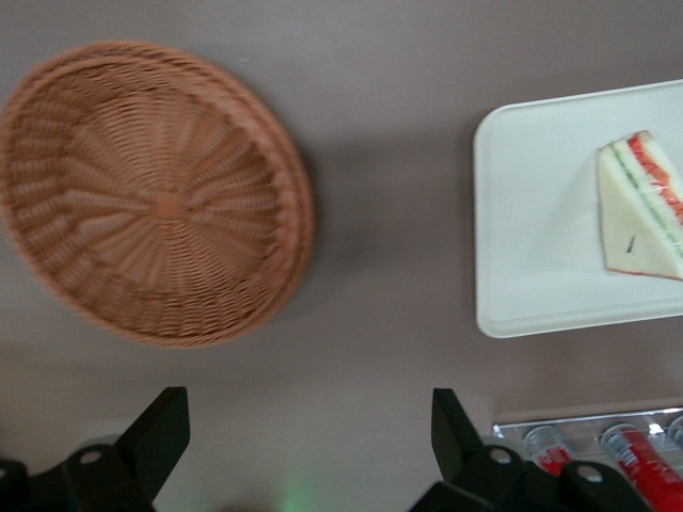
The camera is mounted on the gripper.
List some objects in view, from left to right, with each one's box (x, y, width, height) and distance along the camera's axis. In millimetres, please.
brown wicker basket: [0, 42, 314, 306], 412 mm
white rectangular tray: [474, 80, 209, 258], 467 mm
red can: [524, 426, 49, 50], 539 mm
sandwich wedge: [598, 131, 85, 148], 397 mm
red can: [601, 423, 82, 89], 526 mm

